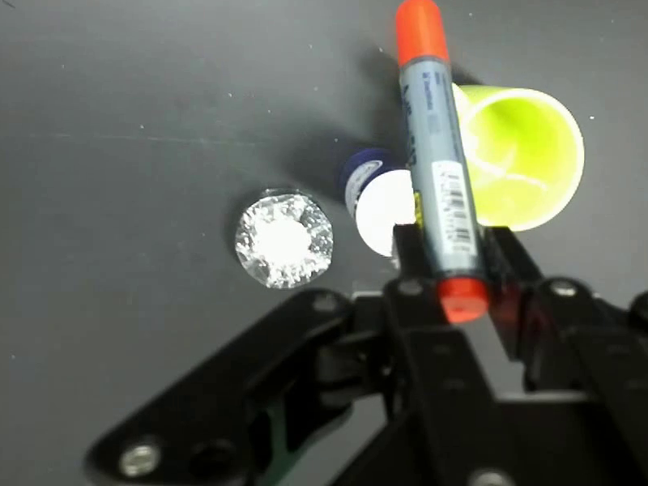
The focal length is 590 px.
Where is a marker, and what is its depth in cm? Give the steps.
Pixel: (445, 207)
Opposite edges: (408, 164), (463, 155)
Size in the image = √((463 − 408)² + (164 − 155)²) = 56 px
Physical size ≈ 1.7 cm
Distance = focal length × physical size / size in the image = 590 × 1.7 / 56 = 17.9 cm
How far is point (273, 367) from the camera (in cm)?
10.0
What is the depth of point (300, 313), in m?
0.116
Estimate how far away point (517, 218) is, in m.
0.379
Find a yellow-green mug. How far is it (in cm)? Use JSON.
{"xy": [520, 130], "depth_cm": 41.8}
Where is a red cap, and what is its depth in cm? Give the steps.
Pixel: (419, 23)
Opposite edges: (397, 33), (442, 27)
Size in the image = √((442 − 397)² + (33 − 27)²) = 45 px
Physical size ≈ 1.6 cm
Distance = focal length × physical size / size in the image = 590 × 1.6 / 45 = 21.0 cm
